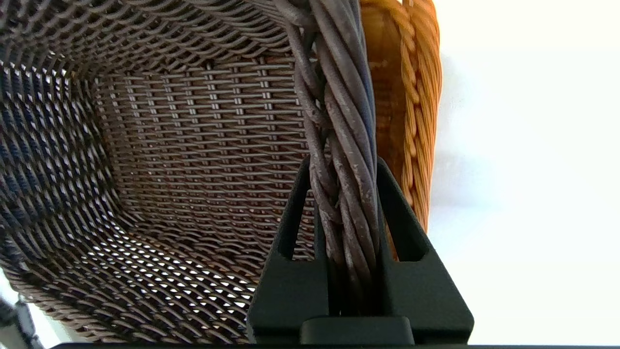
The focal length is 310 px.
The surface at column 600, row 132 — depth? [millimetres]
around 214 mm
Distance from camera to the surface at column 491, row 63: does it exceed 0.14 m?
yep
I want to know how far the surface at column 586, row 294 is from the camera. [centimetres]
around 24.7 cm
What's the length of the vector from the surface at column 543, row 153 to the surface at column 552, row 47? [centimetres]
around 7.4 cm
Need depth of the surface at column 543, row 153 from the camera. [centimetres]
around 23.3 cm
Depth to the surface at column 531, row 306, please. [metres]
around 0.269 m
